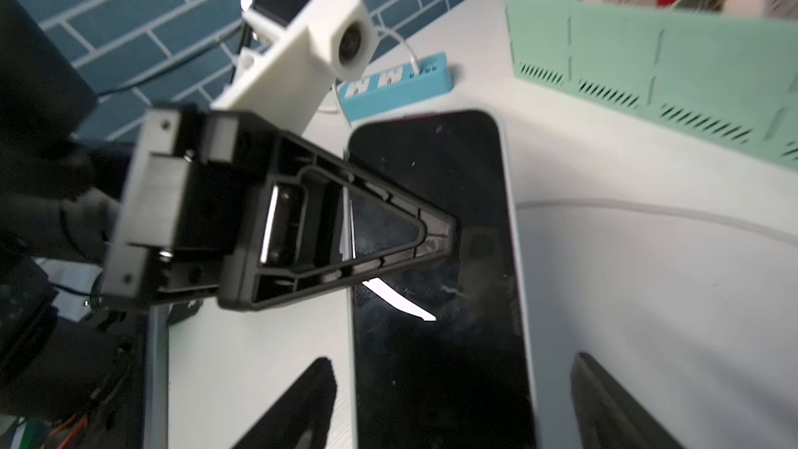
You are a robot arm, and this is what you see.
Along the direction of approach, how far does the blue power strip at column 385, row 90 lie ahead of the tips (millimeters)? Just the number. 362
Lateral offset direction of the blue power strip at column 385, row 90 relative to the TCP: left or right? left
